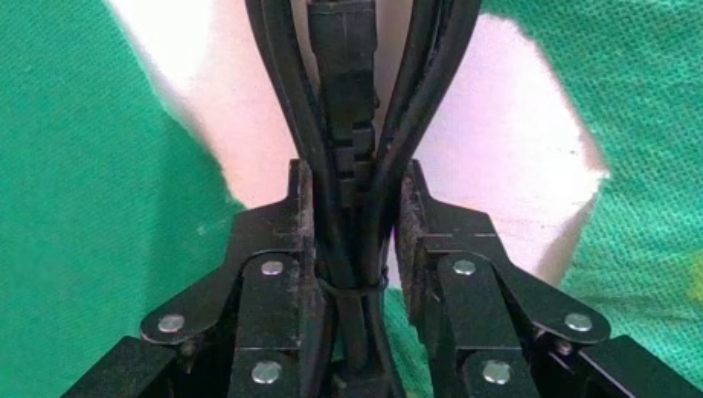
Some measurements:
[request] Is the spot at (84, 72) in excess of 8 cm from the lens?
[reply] Yes
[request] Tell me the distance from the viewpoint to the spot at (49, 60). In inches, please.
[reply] 7.2 in
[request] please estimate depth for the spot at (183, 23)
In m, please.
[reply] 0.173 m
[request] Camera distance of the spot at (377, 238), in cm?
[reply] 15.9 cm
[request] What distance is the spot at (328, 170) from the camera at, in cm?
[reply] 15.3 cm
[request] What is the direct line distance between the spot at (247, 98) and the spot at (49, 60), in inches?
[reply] 2.3 in
